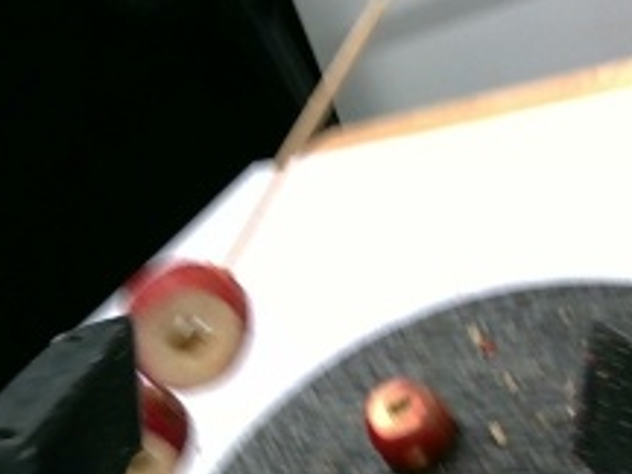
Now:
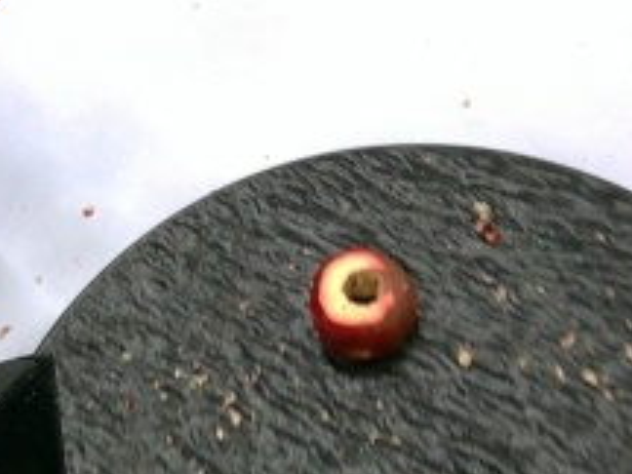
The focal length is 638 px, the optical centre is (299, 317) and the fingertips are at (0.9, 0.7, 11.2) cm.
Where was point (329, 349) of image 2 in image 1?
[393, 465]
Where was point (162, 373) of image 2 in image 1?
out of view
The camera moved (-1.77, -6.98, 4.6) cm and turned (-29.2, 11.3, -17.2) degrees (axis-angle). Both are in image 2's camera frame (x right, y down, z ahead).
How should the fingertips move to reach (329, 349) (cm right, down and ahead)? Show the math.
In image 1: (393, 465)
Lens distortion: small
Corrected for the turn = (393, 465) rotated by (29.2, -11.3, 17.2) degrees = (268, 139)
Disparity in y = 139 - 349 = -210 px
Pixels from centre = 139 - 317 = -178 px
Depth = (focal length * move down - pixels from centre * move ahead) / disparity = (638 * (-6.98) - (-178) * 4.6) / (-210) = (-4453.24 - (-818.8)) / (-210) = -3634.44 / (-210) = 17.3 cm
Right of the camera = (x - centre x) * depth / focal length = (329 - 299) * 17.3 / 638 = 0.8 cm
Down from the camera = (y - centre y) * depth / focal length = (349 - 317) * 17.3 / 638 = 0.9 cm
From the fingertips = (right, down, depth) - fingertips = (0.8, 0.9, 17.3) - (0.9, 0.7, 11.2) = (-0.1, 0.2, 6.1) cm
Between the fingers? no
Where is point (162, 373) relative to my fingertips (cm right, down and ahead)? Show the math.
In image 1: out of view, so can't triangulate
Depth ~ 18.1 cm
Right of the camera = (x - centre x) * depth / focal length = (162 - 299) * 18.1 / 638 = -3.9 cm
Down from the camera = (y - centre y) * depth / focal length = (373 - 317) * 18.1 / 638 = 1.6 cm
From the fingertips = (right, down, depth) - fingertips = (-3.9, 1.6, 18.1) - (0.9, 0.7, 11.2) = (-4.8, 0.9, 6.9) cm
Between the fingers? no
